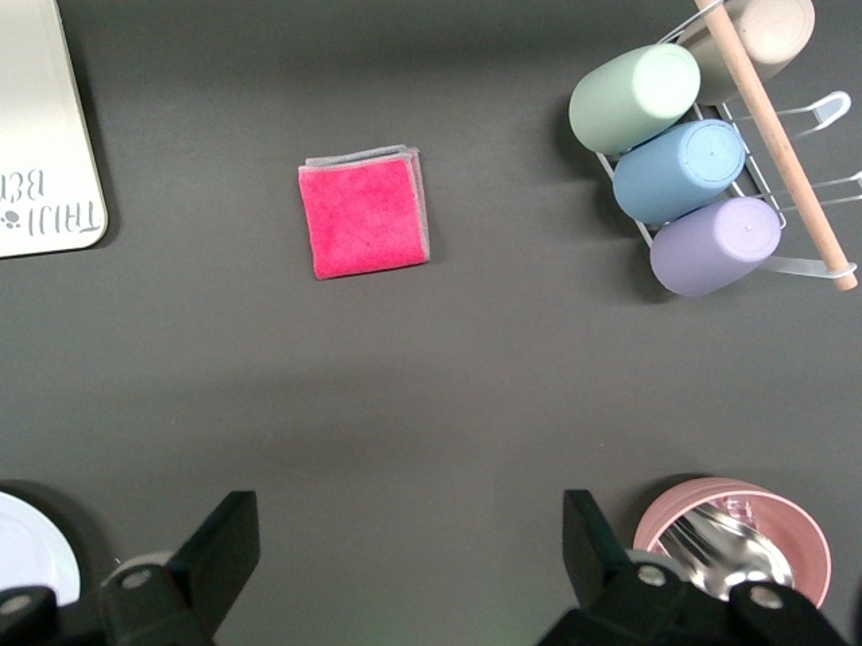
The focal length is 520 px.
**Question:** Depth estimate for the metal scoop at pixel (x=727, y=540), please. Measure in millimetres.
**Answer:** around 555 mm

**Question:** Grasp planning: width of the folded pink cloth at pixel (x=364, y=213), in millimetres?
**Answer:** around 124 mm

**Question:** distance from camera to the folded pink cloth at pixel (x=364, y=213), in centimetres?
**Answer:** around 53.7 cm

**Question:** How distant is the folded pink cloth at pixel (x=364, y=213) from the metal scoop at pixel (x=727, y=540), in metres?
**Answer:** around 0.520 m

